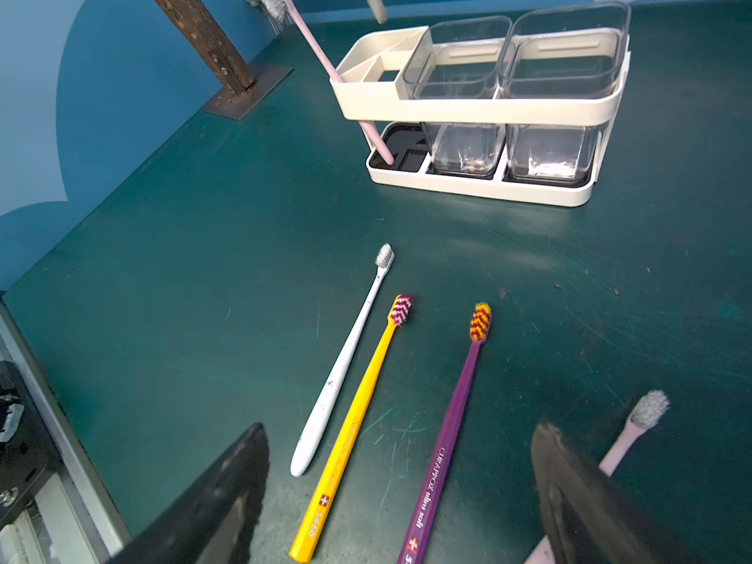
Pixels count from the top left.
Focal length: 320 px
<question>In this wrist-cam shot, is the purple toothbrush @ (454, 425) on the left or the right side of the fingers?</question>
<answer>right</answer>
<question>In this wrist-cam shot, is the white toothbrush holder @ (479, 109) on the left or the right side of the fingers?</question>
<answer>right</answer>
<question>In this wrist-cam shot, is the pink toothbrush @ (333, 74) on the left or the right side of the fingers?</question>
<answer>left</answer>
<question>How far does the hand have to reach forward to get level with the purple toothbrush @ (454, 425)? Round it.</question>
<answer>about 9 cm</answer>
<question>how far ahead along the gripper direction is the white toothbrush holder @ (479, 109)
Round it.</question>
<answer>about 21 cm</answer>
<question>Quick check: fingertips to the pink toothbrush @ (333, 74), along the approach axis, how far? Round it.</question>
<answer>about 25 cm</answer>
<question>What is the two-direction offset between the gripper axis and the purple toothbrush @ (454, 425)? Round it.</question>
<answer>right 4 cm, down 10 cm</answer>
